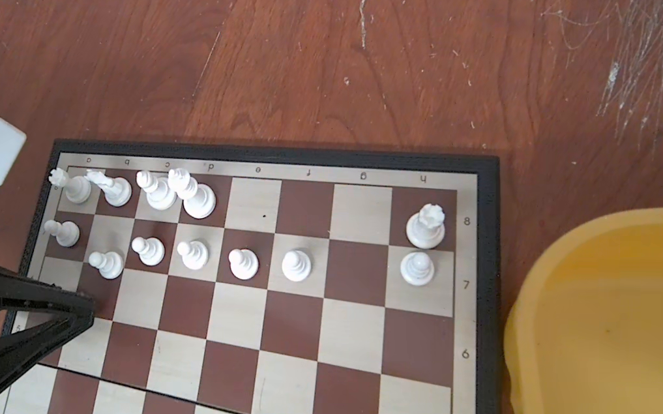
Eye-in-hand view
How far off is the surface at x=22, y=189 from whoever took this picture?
0.294 m.

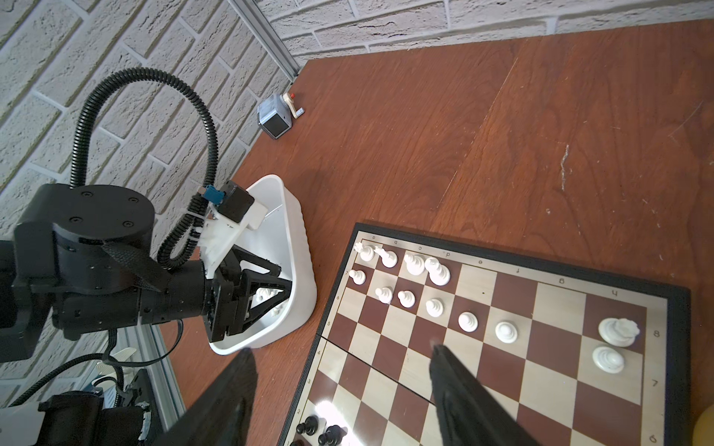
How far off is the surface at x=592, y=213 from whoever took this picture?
0.236 m.

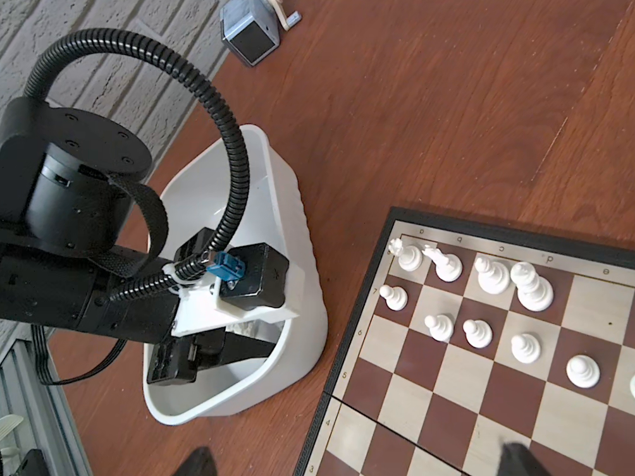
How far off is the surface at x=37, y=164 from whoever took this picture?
0.223 m.

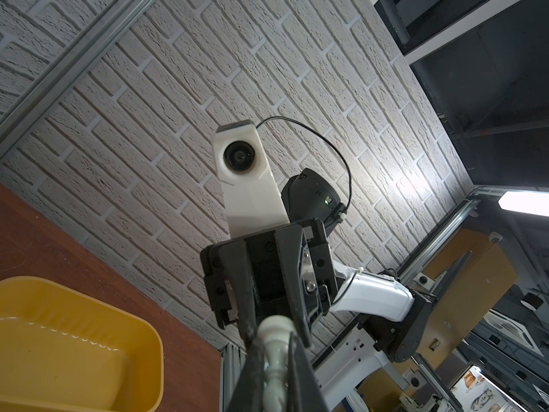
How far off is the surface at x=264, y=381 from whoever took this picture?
0.077 m.

